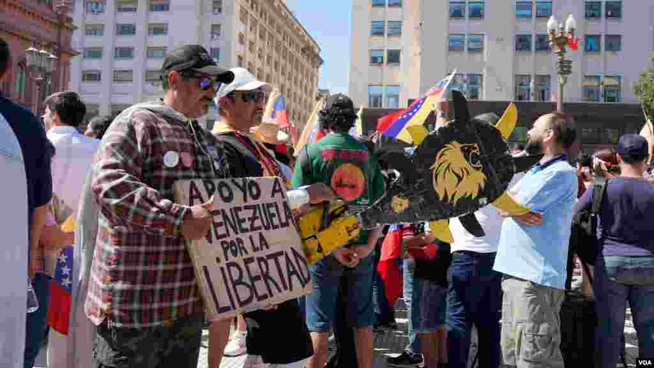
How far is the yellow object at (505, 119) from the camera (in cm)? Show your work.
Endpoints: (513, 102), (506, 140)
Actual span ~ 22.4 cm
Apparent span = sqrt((513 - 506)**2 + (140 - 102)**2) = 39 px
Focal length ~ 590 px
Distance = focal length * actual span / apparent span = 590 * 22.4 / 39 = 338.9 cm
